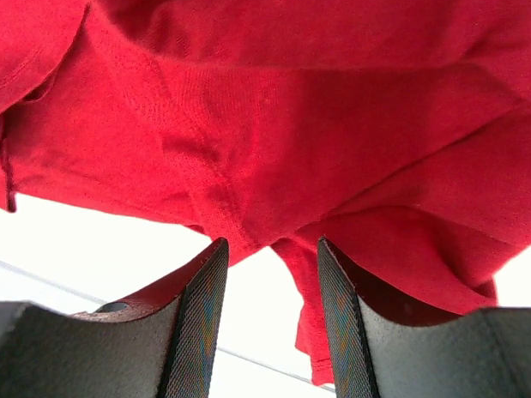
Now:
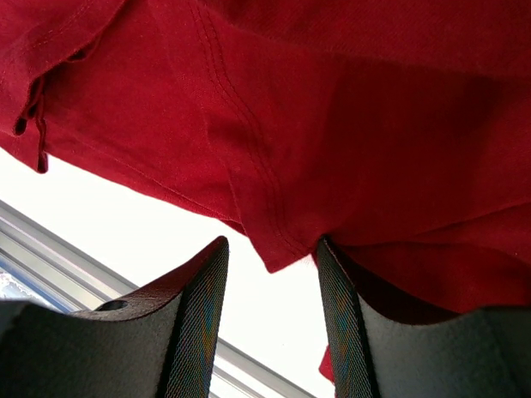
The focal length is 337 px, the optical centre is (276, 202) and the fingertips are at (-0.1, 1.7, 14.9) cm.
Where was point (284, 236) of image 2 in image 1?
[240, 230]
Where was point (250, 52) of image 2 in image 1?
[186, 76]
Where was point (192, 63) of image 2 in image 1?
[140, 90]
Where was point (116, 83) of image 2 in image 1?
[73, 118]
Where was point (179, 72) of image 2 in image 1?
[130, 100]
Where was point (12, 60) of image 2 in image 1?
out of view
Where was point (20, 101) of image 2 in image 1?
out of view
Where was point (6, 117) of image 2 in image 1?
out of view
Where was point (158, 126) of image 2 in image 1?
[117, 150]
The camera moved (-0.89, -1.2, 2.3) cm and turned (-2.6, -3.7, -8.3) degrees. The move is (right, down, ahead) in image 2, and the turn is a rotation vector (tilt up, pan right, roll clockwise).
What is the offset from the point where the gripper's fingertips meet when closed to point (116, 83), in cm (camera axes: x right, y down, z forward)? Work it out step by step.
In image 1: (73, 118)
Lens distortion: small
Corrected for the turn = (73, 118) rotated by (2.6, 3.7, 8.3) degrees = (114, 78)
Disparity in y = 78 - 83 = -5 px, too small to triangulate
Depth: about 17.6 cm
Right of the camera: about -8.5 cm
Down from the camera: about -6.3 cm
Offset = (right, down, depth) - fingertips = (-8.5, -6.3, 17.6) - (-0.1, 1.7, 14.9) = (-8.4, -8.0, 2.7) cm
Between the fingers? no
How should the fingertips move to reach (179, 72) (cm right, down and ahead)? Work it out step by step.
In image 1: (130, 100)
Lens distortion: small
Corrected for the turn = (130, 100) rotated by (2.6, 3.7, 8.3) degrees = (170, 67)
Disparity in x = 170 - 179 = -9 px, too small to triangulate
Depth: about 14.8 cm
Right of the camera = (x - centre x) * depth / focal length = (179 - 276) * 14.8 / 337 = -4.3 cm
Down from the camera = (y - centre y) * depth / focal length = (72 - 202) * 14.8 / 337 = -5.7 cm
Offset = (right, down, depth) - fingertips = (-4.3, -5.7, 14.8) - (-0.1, 1.7, 14.9) = (-4.2, -7.4, -0.1) cm
Between the fingers? no
